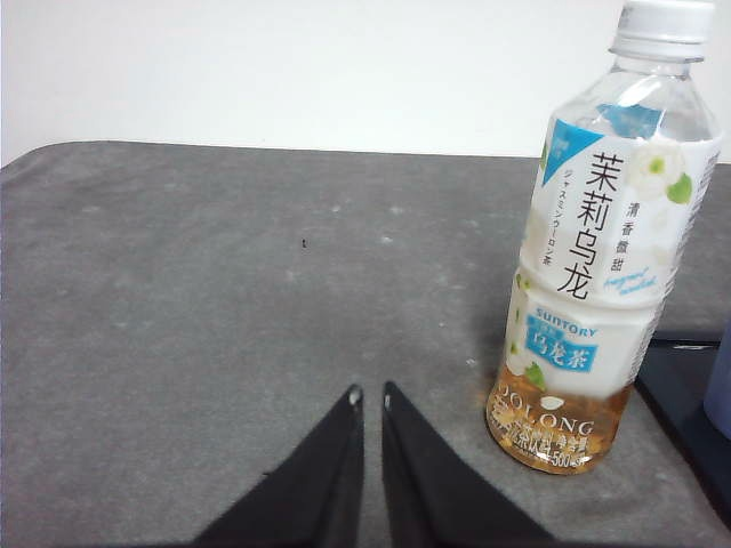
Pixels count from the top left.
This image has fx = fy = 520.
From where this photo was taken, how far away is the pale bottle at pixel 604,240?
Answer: 8.0 inches.
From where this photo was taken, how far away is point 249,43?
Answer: 25.0 inches.
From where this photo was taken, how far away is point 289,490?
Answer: 3.1 inches.
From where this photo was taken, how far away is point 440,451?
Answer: 3.5 inches.
